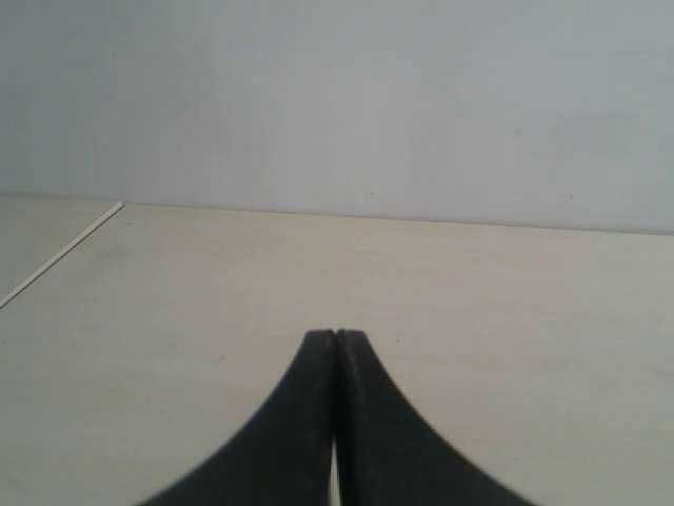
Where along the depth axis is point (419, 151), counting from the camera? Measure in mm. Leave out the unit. 649
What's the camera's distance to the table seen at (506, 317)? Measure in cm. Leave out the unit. 49.6
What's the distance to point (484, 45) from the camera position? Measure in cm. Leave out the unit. 58.1
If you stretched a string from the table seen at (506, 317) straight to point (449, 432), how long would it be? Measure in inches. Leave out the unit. 6.4
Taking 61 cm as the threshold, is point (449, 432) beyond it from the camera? nope
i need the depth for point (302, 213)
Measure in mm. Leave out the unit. 711
